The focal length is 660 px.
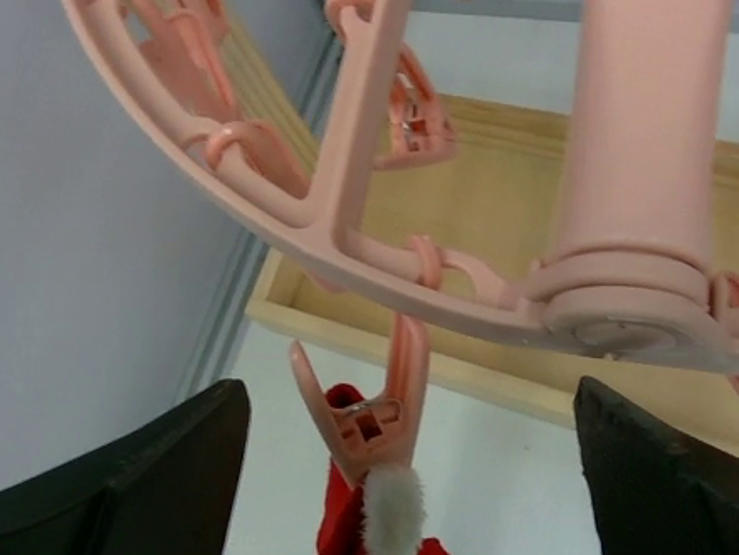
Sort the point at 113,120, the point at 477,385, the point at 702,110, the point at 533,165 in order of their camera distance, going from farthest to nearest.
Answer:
the point at 533,165 → the point at 113,120 → the point at 477,385 → the point at 702,110

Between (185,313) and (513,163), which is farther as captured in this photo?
(185,313)

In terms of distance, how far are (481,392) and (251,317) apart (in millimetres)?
203

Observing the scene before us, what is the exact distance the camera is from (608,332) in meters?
0.103

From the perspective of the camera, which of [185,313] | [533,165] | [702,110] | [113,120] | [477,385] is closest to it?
[702,110]

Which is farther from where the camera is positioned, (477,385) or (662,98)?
(477,385)

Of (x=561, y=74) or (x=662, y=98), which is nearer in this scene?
(x=662, y=98)

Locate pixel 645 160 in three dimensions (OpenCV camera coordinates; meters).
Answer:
(0.045, -0.019, 0.105)

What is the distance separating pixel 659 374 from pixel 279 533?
1.062 ft

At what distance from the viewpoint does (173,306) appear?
0.626 metres

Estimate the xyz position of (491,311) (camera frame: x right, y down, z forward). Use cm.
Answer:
(2.1, 0.6, 11.0)

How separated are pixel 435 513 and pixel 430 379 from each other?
103 millimetres

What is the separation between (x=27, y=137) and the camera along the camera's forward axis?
45.9cm

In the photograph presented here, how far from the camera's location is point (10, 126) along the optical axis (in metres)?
0.447

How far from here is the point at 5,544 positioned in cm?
6.3

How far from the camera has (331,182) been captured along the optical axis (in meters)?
0.125

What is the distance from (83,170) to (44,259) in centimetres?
7.3

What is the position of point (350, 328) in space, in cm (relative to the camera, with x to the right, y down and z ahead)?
(-1.5, 4.1, 51.7)

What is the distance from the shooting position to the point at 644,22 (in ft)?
0.363

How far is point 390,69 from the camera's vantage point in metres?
0.139

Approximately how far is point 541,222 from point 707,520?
494mm

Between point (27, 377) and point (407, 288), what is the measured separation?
1.523ft

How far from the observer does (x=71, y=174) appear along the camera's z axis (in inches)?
19.58
